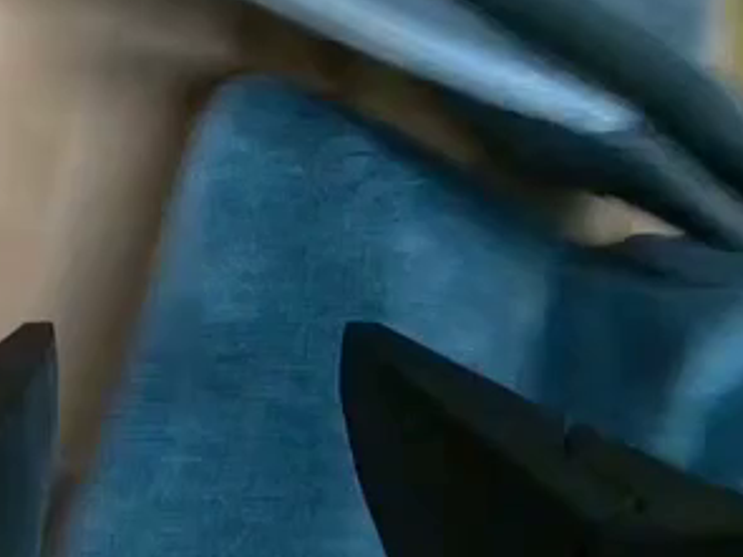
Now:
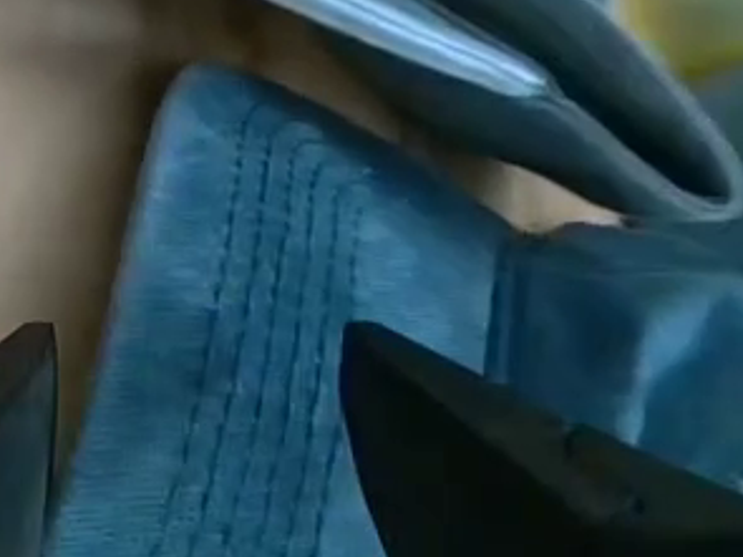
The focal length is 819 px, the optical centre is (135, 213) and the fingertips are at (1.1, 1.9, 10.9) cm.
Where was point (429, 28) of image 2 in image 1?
[509, 71]
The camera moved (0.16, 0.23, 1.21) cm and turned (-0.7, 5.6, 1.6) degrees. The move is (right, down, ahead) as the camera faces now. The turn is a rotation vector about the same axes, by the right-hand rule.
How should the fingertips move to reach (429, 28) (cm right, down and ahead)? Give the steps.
In image 1: (509, 71)
Lens distortion: small
Corrected for the turn = (509, 71) rotated by (0.7, -5.6, -1.6) degrees = (413, 57)
Shift in y = 57 - 28 = 29 px
Pixels from centre = 57 - 213 = -156 px
Depth = (focal length * move down - pixels from centre * move ahead) / shift = (819 * 0.23 - (-156) * 1.21) / 29 = (188.37 - (-188.76)) / 29 = 377.13 / 29 = 13.0 cm
Right of the camera = (x - centre x) * depth / focal length = (429 - 135) * 13.0 / 819 = 4.7 cm
Down from the camera = (y - centre y) * depth / focal length = (28 - 213) * 13.0 / 819 = -2.9 cm
Offset = (right, down, depth) - fingertips = (4.7, -2.9, 13.0) - (1.1, 1.9, 10.9) = (3.6, -4.8, 2.1) cm
Would closing now pinch that exact spot? no
